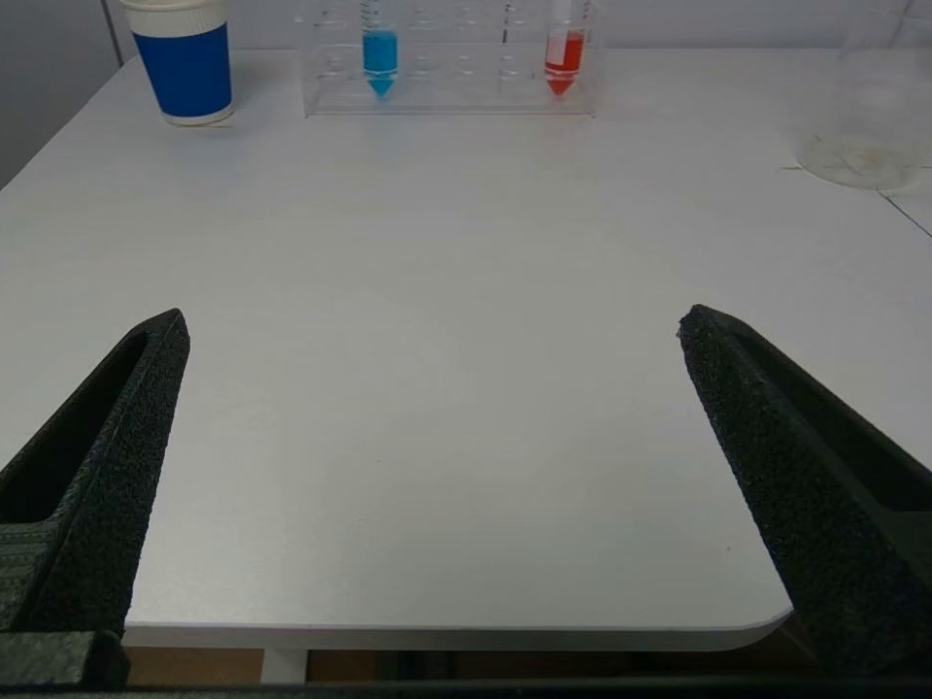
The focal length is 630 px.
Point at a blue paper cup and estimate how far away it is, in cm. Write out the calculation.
Position in the image: (198, 85)
Endpoints: (143, 63), (228, 58)
Span in the image = √((228 − 143)² + (63 − 58)²) = 85 px
True span ≈ 6.5 cm
Distance from the camera = focal length × true span ÷ span in the image = 630 × 6.5 ÷ 85 = 48.2 cm
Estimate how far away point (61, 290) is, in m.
0.351
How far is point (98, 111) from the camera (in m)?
0.544
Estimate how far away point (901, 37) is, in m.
0.429
